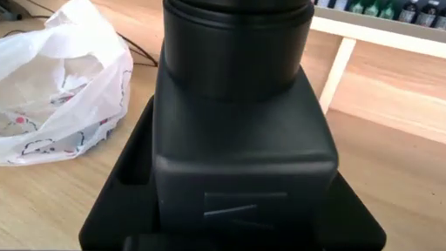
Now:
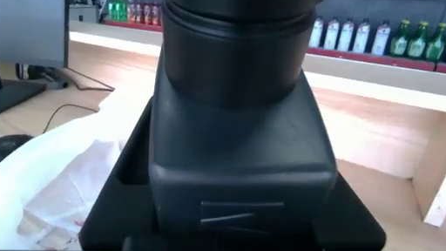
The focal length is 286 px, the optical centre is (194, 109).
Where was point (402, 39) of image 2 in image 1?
[358, 5]
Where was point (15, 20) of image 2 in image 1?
out of view
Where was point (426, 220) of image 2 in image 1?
hidden
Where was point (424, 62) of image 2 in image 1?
hidden
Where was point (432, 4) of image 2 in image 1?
out of view
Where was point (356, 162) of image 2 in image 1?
hidden
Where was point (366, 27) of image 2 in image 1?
out of view
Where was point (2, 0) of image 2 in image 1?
out of view
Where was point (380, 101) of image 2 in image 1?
hidden
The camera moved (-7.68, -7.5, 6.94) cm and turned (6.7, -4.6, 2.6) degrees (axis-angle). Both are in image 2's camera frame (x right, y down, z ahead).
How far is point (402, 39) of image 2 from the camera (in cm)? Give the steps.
In image 1: (358, 5)
Lens distortion: small
With the camera's turn undone = (358, 5) rotated by (-6.7, 4.6, -2.6) degrees = (379, 30)
Shift in x = 379 − 402 = -23 px
Pixels from centre = 379 − 194 = 185 px
Depth = (focal length × move right − pixels from centre × move ahead) / shift = (286 × (-7.68) − 185 × 6.94) / (-23) = (-2196.48 − 1283.9) / (-23) = -3480.38 / (-23) = 151.3 cm
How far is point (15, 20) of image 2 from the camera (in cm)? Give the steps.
In image 1: out of view, so can't triangulate
Depth by eye ≈ 56.0 cm
